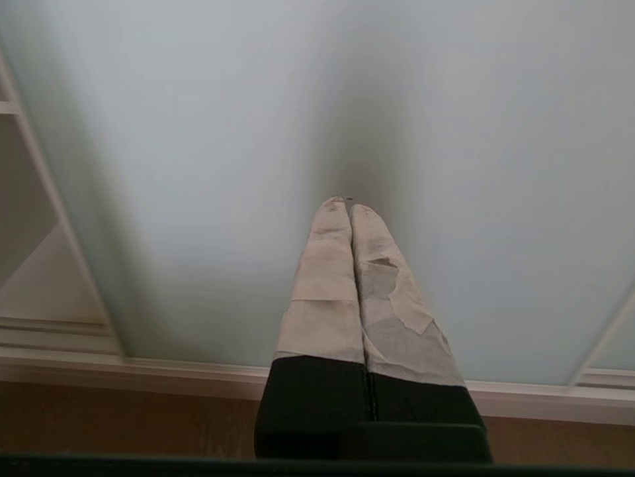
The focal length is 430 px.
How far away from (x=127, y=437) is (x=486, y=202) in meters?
0.64

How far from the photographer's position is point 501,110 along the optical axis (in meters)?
0.44

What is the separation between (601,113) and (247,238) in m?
0.42

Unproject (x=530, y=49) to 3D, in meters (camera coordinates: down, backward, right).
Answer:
(-0.176, -0.404, 0.198)

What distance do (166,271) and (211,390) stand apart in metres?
0.24

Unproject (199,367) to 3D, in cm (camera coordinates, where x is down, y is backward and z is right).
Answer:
(22.3, -74.1, -20.6)

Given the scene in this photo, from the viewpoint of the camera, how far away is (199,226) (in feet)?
1.84

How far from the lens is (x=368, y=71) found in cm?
42.6

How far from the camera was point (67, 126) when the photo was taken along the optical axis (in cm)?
48.1

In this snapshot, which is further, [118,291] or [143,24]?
[118,291]

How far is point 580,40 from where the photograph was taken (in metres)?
0.39

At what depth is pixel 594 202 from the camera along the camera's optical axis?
49.1 cm

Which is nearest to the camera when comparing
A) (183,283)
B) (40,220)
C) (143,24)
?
(143,24)

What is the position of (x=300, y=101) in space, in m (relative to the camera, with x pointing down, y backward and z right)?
(-0.142, -0.448, -0.018)

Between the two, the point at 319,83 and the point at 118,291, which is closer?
the point at 319,83

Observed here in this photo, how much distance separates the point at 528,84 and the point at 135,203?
0.47 m

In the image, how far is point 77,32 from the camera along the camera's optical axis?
41.7 cm

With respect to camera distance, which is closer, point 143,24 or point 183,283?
point 143,24

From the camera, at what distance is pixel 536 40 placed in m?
0.40

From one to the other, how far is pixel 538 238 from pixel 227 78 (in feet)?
1.33

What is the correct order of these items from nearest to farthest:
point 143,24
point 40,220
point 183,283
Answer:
point 143,24 → point 183,283 → point 40,220

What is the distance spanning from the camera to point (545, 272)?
0.56m

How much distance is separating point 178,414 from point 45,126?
47.8cm
